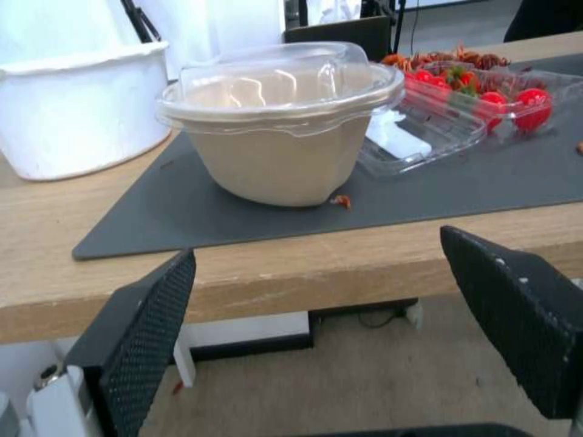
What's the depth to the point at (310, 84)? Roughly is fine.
Around 10 inches.

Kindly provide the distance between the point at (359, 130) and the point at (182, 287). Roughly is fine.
About 6 inches.

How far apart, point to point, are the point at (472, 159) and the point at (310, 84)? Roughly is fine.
Roughly 6 inches in a straight line.

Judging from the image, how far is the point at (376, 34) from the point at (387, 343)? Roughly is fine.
Looks like 32 inches.

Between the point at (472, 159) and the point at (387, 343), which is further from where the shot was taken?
Farther: the point at (387, 343)

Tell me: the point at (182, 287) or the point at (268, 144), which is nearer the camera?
Pretty sure it's the point at (182, 287).

